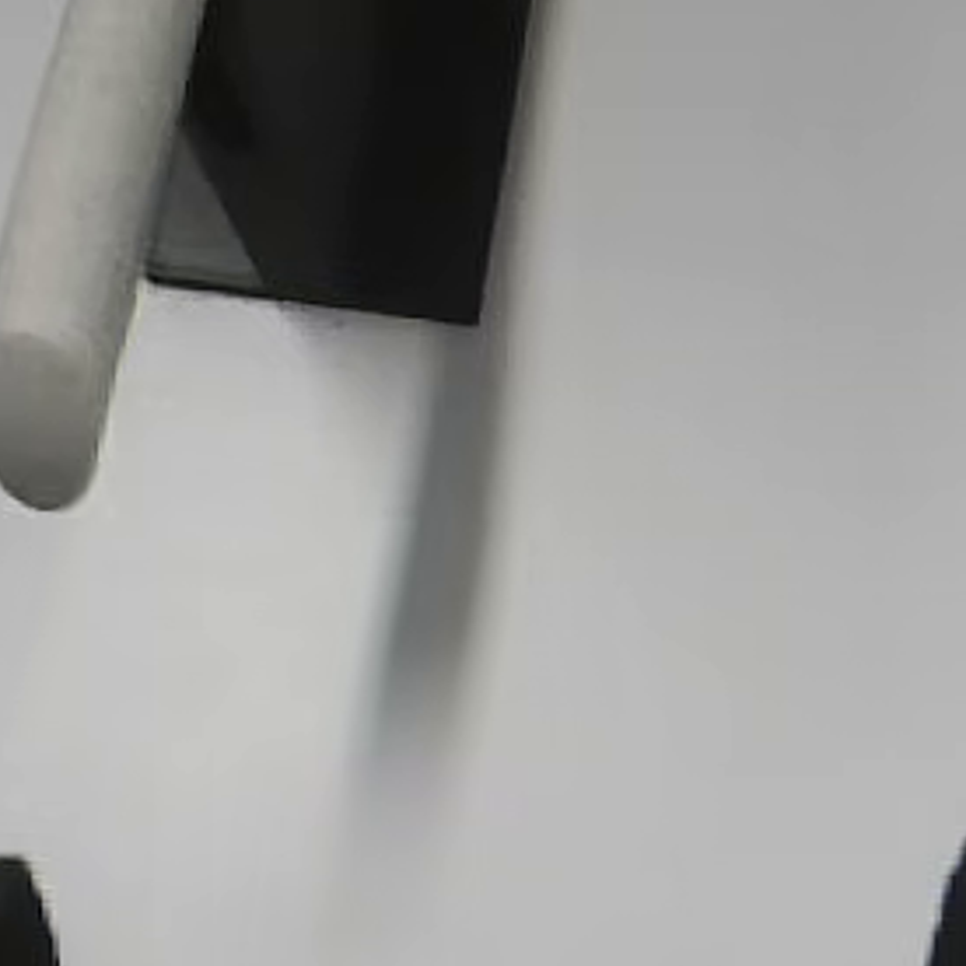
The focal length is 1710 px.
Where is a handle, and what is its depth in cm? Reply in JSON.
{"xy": [85, 201], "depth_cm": 24.2}
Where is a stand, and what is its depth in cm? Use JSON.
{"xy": [383, 96], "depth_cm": 39.0}
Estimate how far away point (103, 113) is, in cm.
24.6
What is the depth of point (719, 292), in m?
0.389
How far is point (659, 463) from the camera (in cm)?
38.2
